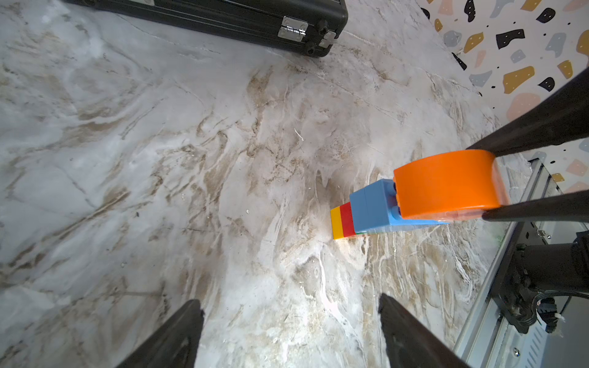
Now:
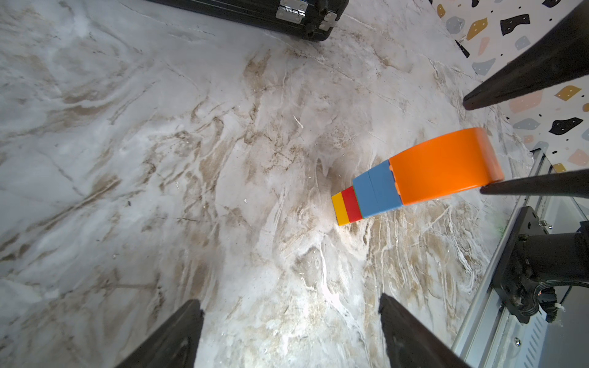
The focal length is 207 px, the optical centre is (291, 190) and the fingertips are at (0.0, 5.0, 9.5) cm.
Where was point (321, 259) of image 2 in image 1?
[321, 269]
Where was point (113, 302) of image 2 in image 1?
[121, 309]
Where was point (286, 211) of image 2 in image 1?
[286, 221]
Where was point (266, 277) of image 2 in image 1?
[267, 285]
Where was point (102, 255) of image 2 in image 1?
[112, 264]
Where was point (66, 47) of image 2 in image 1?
[81, 67]
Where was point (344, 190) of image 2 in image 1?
[342, 205]
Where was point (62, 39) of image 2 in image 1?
[78, 60]
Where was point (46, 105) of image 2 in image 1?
[62, 122]
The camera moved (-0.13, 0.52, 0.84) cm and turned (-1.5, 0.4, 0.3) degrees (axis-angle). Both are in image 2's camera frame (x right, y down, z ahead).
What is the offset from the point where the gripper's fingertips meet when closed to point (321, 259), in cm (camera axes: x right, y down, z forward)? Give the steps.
Match in image 1: (321, 269)
Lens distortion: small
Corrected for the turn = (321, 269) rotated by (1.5, -0.4, -0.3) degrees = (320, 263)
Parallax in y = 263 - 259 = 4 px, too small to triangulate
Depth by eye ≈ 21.0 cm
Right of the camera ≈ 3.1 cm
Down from the camera ≈ 6.6 cm
Offset = (right, down, depth) - fingertips = (3.1, 6.6, 21.0) - (0.0, 5.0, 9.5) = (3.1, 1.6, 11.5) cm
Is that point where the fingertips would close? no
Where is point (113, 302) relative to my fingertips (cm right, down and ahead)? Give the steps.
Match in image 1: (121, 309)
Lens distortion: small
Corrected for the turn = (121, 309) rotated by (1.5, -0.4, -0.3) degrees = (122, 303)
Parallax in x = 122 - 113 = 9 px, too small to triangulate
Depth by eye ≈ 14.4 cm
Right of the camera ≈ -12.4 cm
Down from the camera ≈ 7.3 cm
Offset = (right, down, depth) - fingertips = (-12.4, 7.3, 14.4) - (0.0, 5.0, 9.5) = (-12.4, 2.3, 4.9) cm
Is that point where the fingertips would close? no
